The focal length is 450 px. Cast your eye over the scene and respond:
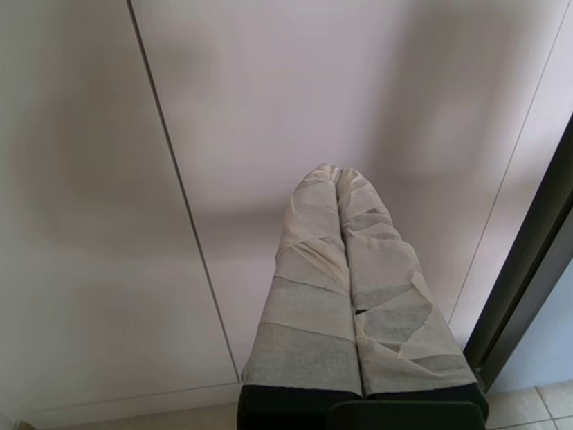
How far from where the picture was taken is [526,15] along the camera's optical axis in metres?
0.495

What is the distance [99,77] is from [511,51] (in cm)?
46.1

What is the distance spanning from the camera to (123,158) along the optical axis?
55.6 cm

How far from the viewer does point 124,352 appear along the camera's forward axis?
89.7 centimetres

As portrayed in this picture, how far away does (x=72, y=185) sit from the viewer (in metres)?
0.577

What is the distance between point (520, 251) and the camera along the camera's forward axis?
85.8 centimetres

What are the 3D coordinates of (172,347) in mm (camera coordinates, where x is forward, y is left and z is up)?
(909, 226, -260)

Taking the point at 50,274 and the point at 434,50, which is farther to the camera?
the point at 50,274

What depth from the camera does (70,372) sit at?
925mm

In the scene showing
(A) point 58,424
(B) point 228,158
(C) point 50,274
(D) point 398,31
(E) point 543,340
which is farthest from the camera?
(A) point 58,424

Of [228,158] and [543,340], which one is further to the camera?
[543,340]

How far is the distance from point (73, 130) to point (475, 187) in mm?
555

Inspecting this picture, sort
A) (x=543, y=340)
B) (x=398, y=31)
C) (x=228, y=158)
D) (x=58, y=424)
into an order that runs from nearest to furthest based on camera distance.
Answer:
(x=398, y=31) → (x=228, y=158) → (x=543, y=340) → (x=58, y=424)

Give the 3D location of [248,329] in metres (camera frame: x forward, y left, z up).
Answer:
(0.901, 0.076, -0.223)

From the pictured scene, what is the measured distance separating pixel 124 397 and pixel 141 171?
0.687 meters

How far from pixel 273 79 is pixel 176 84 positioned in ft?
0.346

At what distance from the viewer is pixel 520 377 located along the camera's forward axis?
1.094m

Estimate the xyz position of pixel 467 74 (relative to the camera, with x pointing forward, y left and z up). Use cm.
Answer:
(54.0, -21.5, 16.8)

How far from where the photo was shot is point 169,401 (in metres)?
1.086

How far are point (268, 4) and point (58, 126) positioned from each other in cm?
26.8

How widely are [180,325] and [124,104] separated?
0.482 metres

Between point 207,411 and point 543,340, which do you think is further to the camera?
point 207,411

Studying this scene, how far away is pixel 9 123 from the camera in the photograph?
501 millimetres
